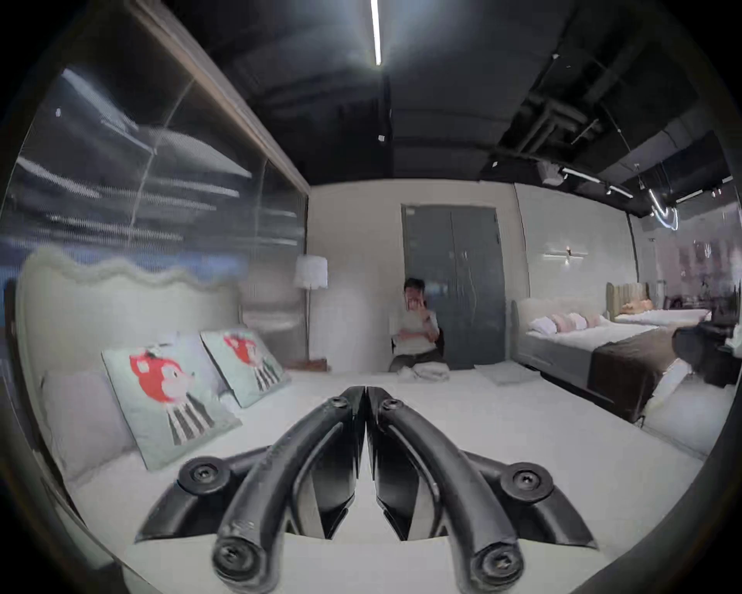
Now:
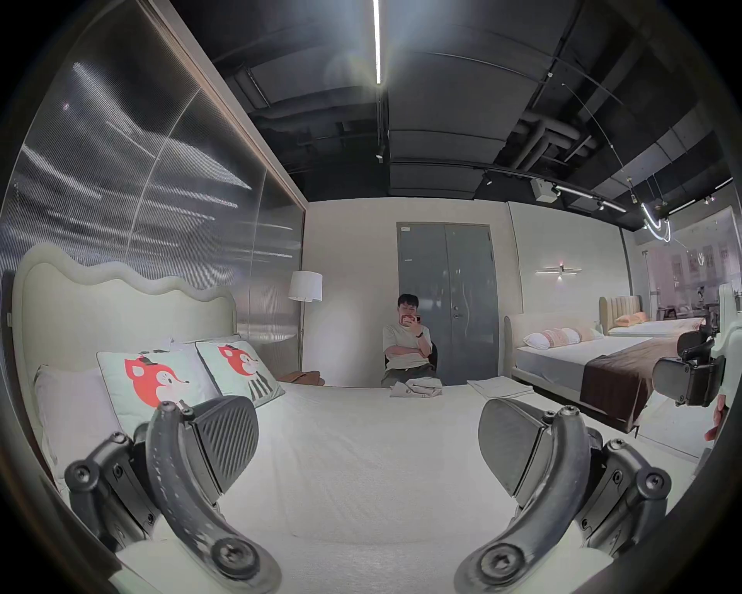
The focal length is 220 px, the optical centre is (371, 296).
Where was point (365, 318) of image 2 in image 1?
[371, 302]
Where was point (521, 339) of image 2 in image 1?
[528, 324]
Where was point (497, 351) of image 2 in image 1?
[504, 335]
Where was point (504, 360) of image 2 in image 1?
[511, 345]
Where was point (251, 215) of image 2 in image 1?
[253, 202]
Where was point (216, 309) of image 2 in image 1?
[221, 300]
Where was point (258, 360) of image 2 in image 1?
[264, 349]
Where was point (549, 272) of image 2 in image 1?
[556, 256]
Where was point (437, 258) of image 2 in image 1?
[443, 241]
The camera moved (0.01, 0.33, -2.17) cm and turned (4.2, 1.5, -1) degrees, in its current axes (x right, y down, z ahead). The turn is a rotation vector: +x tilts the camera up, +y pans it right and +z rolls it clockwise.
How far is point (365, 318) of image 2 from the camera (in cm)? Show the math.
In image 1: (371, 302)
Lens distortion: small
Corrected for the turn = (371, 302) rotated by (-4.2, -1.5, 1) degrees = (365, 318)
Disparity in x = 365 - 365 = 0 px, too small to triangulate
Depth by eye: about 292.6 cm
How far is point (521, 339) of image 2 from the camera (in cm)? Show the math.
In image 1: (528, 324)
Lens distortion: too large to triangulate
Depth by eye: about 251.0 cm
